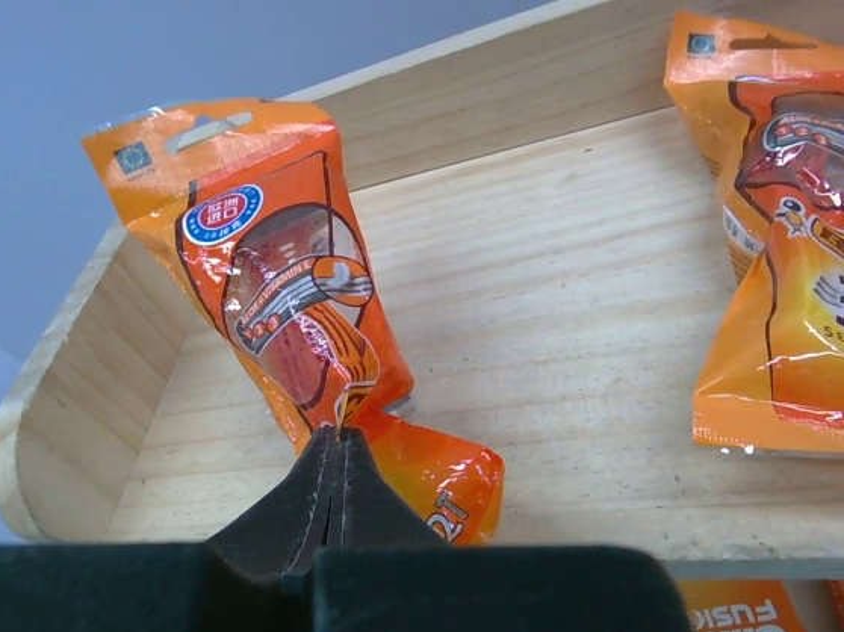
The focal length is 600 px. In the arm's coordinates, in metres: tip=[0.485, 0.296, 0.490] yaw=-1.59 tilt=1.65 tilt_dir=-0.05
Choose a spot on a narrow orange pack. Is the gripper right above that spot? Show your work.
Narrow orange pack: pixel (230, 188)
Going straight down, the gripper lands at: (339, 444)
Gap right in the image ≈ -0.012 m
Gap up in the image ≈ 0.055 m
Image right, in the arm's axes = (cos(yaw), sin(yaw)) = (cos(-1.59), sin(-1.59)) = (-0.019, -1.000)
Image up, in the arm's axes = (-sin(yaw), cos(yaw)) = (1.000, -0.019)
Move = gap right × image right + gap up × image up = -0.012 × (-0.019, -1.000) + 0.055 × (1.000, -0.019) = (0.055, 0.011) m
New position = tip + move = (0.485, 0.296) + (0.055, 0.011) = (0.540, 0.307) m
Length of the move = √(0.055² + 0.011²) = 0.056 m
Lined up (within 0.02 m)? 0.056 ≥ 0.02, so no
